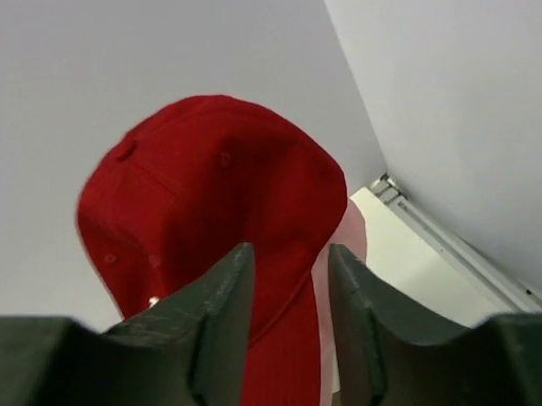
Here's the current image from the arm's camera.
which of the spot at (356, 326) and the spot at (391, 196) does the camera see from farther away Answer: The spot at (391, 196)
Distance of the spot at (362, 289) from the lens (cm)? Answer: 9.5 cm
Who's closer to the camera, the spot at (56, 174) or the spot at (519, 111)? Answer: The spot at (519, 111)
